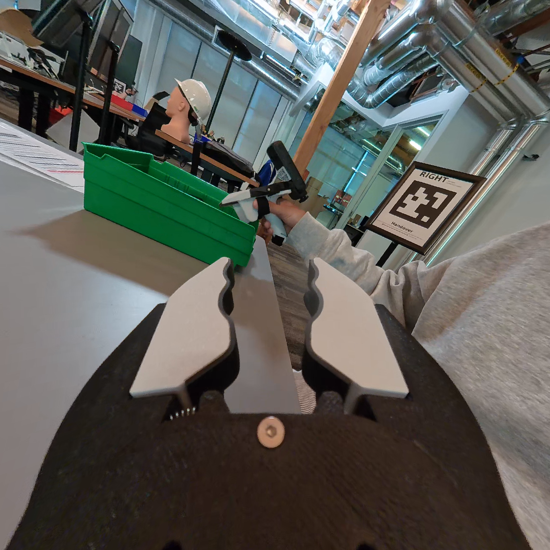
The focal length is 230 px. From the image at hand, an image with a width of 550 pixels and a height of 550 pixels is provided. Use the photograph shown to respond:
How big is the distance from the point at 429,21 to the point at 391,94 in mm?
1502

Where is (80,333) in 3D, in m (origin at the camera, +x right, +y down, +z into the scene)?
(-0.169, 0.051, 0.201)

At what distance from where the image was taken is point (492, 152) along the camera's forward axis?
2422mm

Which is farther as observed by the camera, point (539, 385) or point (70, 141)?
point (70, 141)

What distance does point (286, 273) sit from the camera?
2.843 m

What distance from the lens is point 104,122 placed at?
1178 mm

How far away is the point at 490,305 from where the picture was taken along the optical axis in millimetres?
274

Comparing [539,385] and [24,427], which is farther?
[539,385]

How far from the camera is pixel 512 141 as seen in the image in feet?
7.804

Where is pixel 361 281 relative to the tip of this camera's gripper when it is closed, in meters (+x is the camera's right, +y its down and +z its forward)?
(0.176, 0.023, 0.319)

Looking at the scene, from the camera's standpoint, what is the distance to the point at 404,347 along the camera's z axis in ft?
0.241

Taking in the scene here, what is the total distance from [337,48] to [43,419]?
14.840 feet

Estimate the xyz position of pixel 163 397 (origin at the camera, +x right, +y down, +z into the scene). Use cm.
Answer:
(-2.9, 3.2, 6.1)

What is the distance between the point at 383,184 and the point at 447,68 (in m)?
2.423

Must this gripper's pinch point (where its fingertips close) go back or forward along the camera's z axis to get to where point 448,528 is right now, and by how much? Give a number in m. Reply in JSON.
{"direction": "back", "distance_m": 0.106}

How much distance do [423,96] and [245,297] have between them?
417.2 centimetres

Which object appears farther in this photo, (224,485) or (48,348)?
(48,348)

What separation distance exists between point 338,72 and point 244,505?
3.291m

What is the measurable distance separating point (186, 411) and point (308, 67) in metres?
5.672

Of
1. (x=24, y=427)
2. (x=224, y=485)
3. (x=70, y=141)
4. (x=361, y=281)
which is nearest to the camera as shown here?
(x=224, y=485)

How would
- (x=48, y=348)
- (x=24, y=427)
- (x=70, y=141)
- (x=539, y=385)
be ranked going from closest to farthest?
(x=24, y=427) → (x=48, y=348) → (x=539, y=385) → (x=70, y=141)

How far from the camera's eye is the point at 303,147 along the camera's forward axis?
269.5 cm

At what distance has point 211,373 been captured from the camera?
67 millimetres

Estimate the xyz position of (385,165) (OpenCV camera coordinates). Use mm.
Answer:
(2140, -2129, 4473)

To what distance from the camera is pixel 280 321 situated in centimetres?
37.2

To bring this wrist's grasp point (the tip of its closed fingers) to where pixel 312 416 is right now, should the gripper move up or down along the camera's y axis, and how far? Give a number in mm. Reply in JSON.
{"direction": "down", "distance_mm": 42}

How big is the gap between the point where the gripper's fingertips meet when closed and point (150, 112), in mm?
3675
